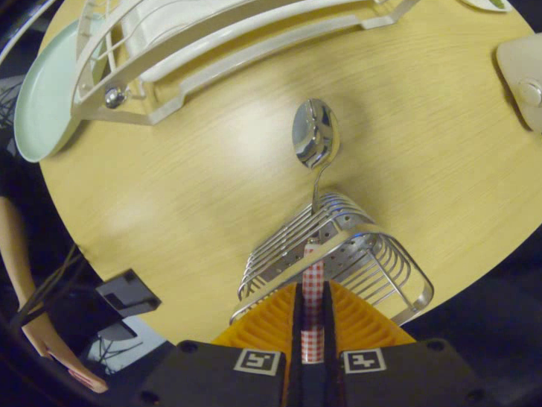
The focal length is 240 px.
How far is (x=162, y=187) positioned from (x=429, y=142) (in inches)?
10.09

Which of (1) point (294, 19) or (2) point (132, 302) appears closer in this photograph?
(1) point (294, 19)

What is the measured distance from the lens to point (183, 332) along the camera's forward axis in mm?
262

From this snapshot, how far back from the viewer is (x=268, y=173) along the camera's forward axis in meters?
0.195

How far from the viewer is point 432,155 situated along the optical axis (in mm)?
191

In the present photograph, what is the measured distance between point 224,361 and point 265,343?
0.087 ft

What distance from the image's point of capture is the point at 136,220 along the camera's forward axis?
0.209 meters

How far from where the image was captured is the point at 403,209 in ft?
0.677

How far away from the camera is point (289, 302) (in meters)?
0.124

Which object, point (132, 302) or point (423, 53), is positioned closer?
point (423, 53)

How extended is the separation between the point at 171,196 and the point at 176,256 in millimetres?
67

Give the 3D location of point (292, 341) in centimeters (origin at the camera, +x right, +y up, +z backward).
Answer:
(0.6, -6.8, -8.6)

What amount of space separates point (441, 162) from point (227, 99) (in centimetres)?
21.3

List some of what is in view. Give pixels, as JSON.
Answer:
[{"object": "wire basket", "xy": [336, 259]}, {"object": "spoon", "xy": [315, 141]}]

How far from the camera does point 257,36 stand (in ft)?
0.519

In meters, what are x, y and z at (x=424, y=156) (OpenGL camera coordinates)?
(0.145, 0.052, -0.191)

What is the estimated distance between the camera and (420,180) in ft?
0.649
